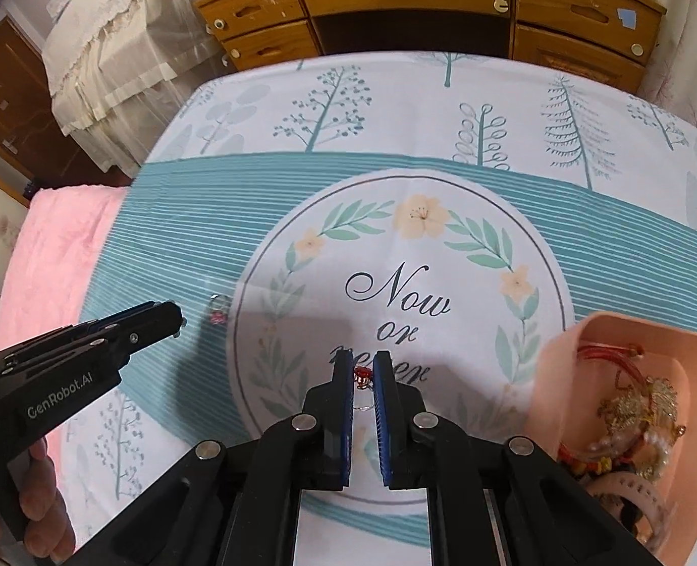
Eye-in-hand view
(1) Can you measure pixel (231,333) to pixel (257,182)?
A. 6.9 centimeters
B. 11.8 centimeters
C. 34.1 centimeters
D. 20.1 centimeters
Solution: B. 11.8 centimeters
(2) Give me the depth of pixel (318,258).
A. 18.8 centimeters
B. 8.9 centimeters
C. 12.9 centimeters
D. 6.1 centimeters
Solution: A. 18.8 centimeters
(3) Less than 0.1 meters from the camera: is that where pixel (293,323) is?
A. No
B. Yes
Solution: A. No
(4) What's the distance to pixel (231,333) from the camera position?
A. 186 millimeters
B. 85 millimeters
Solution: A. 186 millimeters
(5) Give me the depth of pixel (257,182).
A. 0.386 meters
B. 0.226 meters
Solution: B. 0.226 meters
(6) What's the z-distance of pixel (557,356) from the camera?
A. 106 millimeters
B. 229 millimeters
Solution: A. 106 millimeters
